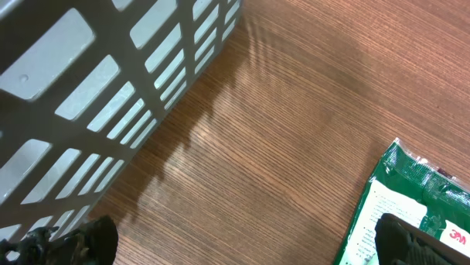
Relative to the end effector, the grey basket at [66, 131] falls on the left.
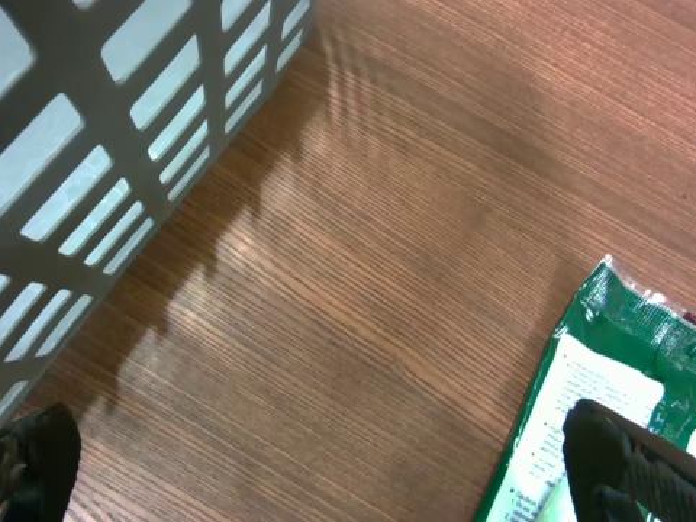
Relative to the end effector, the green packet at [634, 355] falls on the right.
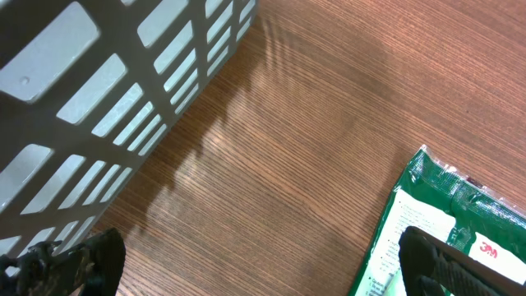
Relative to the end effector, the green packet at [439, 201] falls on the right.
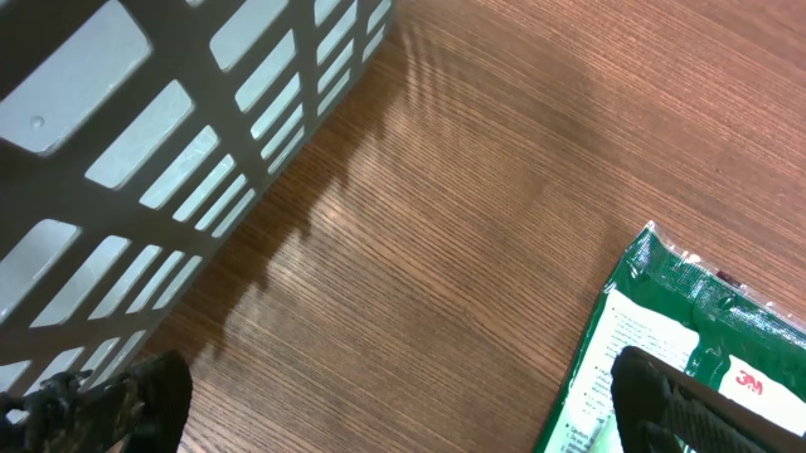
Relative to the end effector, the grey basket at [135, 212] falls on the left.
